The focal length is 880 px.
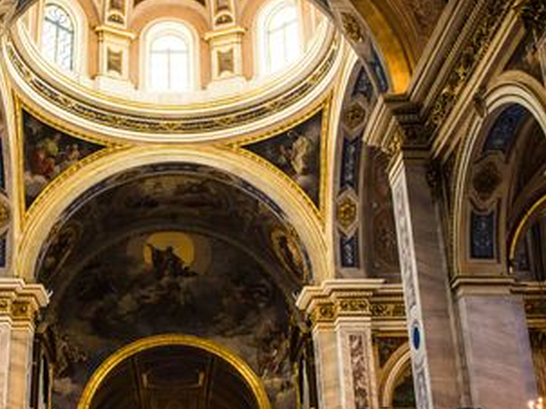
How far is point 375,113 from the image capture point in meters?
13.4

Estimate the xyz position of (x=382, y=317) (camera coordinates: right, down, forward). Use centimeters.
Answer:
(240, 251, 1984)

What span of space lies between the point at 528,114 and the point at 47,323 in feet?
50.4

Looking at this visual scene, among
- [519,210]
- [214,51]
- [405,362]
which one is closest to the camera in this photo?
[519,210]

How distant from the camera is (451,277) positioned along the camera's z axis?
39.1ft

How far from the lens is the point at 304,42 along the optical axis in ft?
70.7

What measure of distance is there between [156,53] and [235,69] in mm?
2375

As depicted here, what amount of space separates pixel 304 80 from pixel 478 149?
9.38m

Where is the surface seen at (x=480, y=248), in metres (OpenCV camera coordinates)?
(2.71, 0.59, 11.98)

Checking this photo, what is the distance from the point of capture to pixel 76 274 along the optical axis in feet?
81.9

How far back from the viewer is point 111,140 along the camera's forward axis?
2108 cm

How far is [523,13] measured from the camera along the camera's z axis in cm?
926

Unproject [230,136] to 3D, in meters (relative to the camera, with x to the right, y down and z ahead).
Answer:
(-1.05, -1.66, 21.47)

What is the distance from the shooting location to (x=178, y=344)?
28130 millimetres

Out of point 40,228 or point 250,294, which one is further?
point 250,294

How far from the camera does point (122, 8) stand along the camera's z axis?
75.3ft

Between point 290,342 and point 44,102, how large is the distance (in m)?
10.4

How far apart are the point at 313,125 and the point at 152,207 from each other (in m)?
5.89

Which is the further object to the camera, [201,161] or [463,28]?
[201,161]

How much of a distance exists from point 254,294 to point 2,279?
9800 millimetres

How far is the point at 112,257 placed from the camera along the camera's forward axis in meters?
25.7

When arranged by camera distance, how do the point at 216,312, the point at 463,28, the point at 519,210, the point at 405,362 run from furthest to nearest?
the point at 216,312
the point at 405,362
the point at 519,210
the point at 463,28

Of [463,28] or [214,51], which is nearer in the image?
[463,28]
